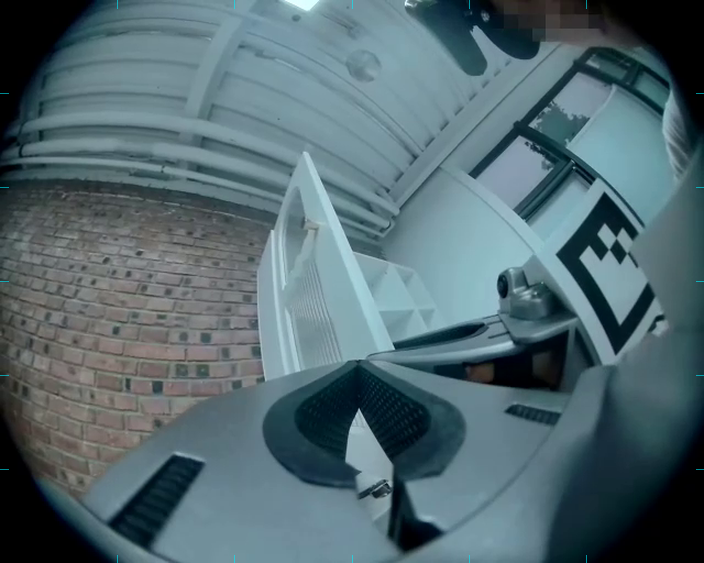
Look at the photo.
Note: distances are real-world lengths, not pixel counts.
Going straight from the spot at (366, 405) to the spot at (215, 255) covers 36 inches.
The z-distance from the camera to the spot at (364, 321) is 6 inches.
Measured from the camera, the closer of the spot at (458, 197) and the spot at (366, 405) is the spot at (366, 405).
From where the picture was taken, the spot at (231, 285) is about 25 inches away.
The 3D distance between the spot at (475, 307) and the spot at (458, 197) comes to 37 inches.
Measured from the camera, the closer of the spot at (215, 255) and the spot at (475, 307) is the spot at (215, 255).
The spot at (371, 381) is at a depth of 4 inches.
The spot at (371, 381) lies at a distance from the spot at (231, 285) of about 31 inches.
